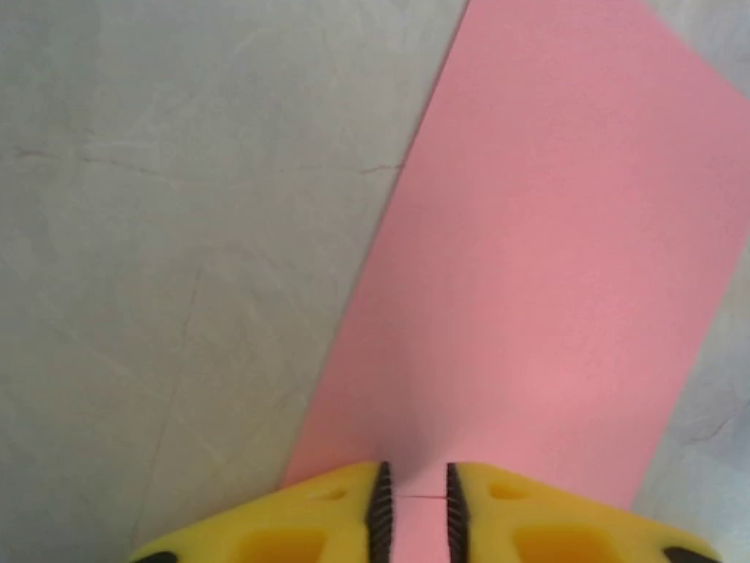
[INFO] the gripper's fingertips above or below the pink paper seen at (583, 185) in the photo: Below
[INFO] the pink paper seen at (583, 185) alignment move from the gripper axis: Right 1.2 inches, up 1.6 inches
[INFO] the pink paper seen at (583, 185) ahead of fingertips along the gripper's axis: 1.4 inches
